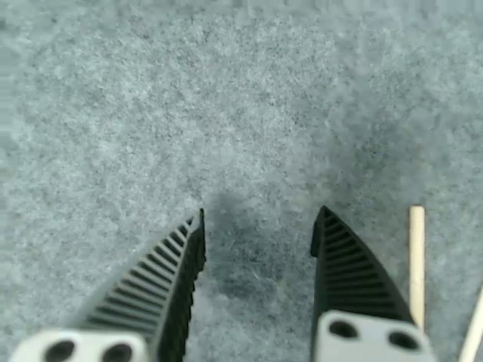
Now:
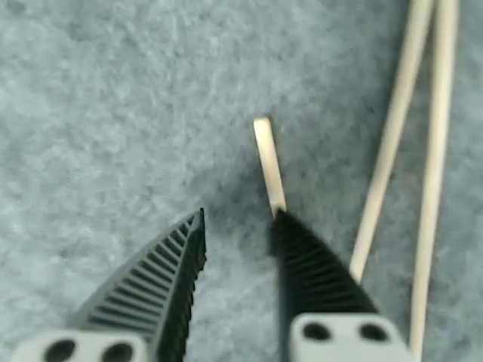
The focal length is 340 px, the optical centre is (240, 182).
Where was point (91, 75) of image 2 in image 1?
[299, 150]
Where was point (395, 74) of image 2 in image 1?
out of view
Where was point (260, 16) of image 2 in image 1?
[424, 132]
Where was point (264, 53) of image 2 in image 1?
[422, 157]
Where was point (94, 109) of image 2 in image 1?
[293, 175]
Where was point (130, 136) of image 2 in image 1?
[312, 200]
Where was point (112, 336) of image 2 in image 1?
on the gripper
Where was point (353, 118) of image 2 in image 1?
[477, 217]
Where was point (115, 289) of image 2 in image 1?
on the gripper
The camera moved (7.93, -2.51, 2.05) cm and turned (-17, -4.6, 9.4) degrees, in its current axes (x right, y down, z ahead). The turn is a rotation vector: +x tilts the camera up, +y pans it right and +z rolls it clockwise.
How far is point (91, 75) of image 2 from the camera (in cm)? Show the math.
Match in image 1: (299, 150)
Lens distortion: small
Without the rotation = (299, 150) rotated by (17, 4.6, -9.4) degrees = (318, 28)
Shift in x = 318 − 91 = 227 px
Pixels from centre = 318 − 240 = 78 px
Depth = (focal length × move right − pixels from centre × move ahead) ÷ shift = (340 × 7.93 − 78 × 2.05) ÷ 227 = (2696.2 − 159.9) ÷ 227 = 2536.3 ÷ 227 = 11.2 cm
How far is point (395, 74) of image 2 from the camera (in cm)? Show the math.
Match in image 1: out of view, so can't triangulate
Estimated depth ≈ 12.2 cm
